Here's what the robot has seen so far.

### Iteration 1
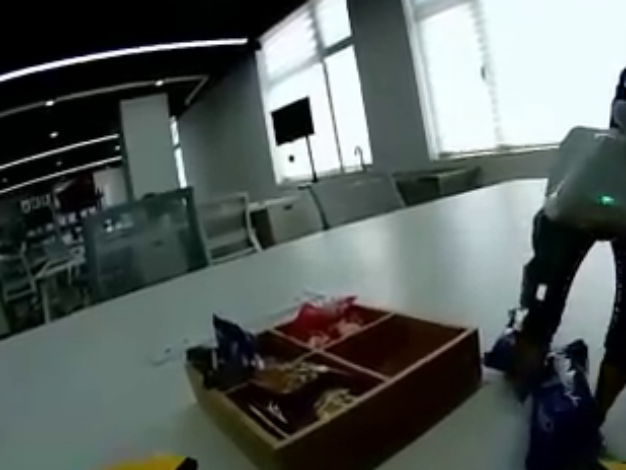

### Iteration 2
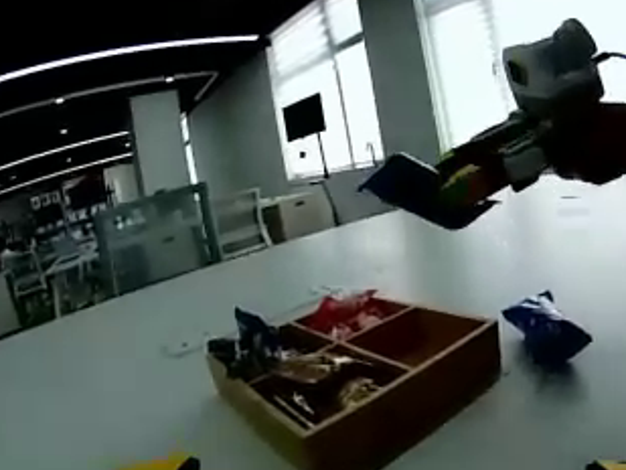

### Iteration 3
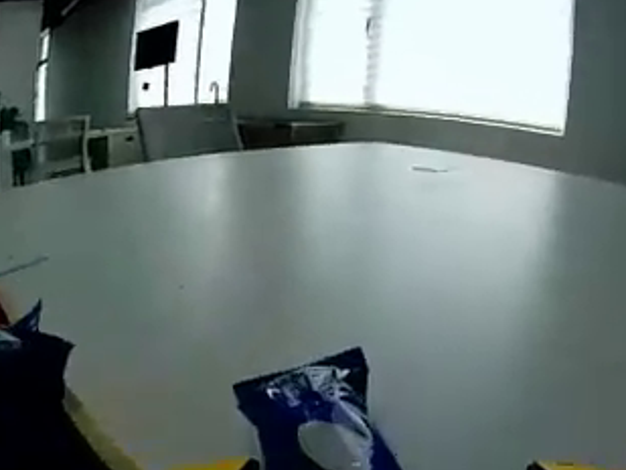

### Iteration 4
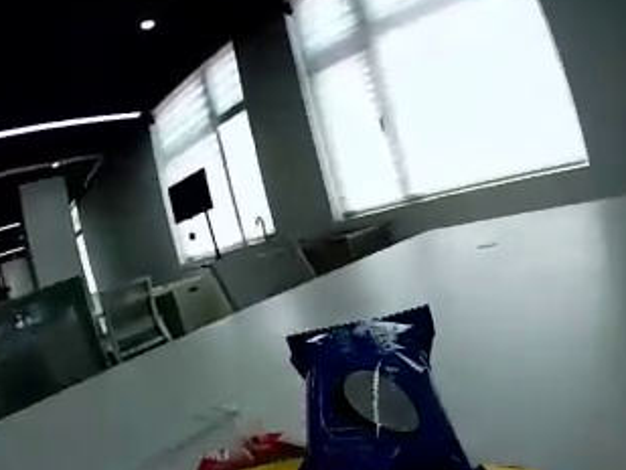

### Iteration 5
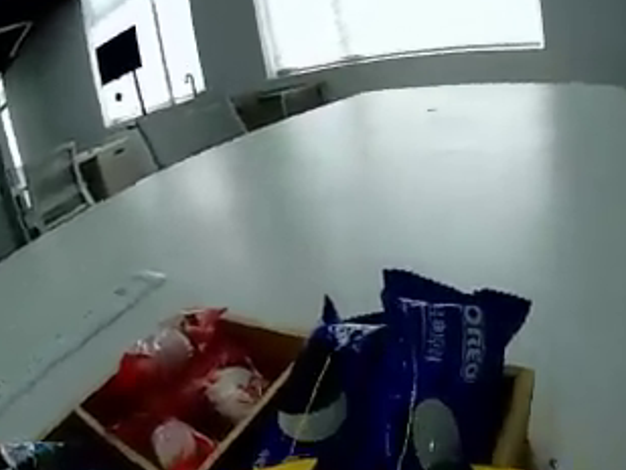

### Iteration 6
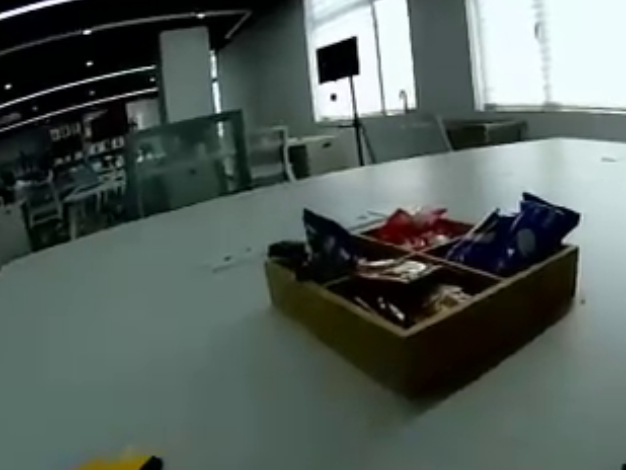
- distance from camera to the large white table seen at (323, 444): 21.6 cm
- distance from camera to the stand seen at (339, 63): 360.5 cm
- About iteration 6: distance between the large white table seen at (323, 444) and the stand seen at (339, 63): 377.6 cm
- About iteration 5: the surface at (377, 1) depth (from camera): 214.3 cm
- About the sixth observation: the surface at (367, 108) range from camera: 402.3 cm
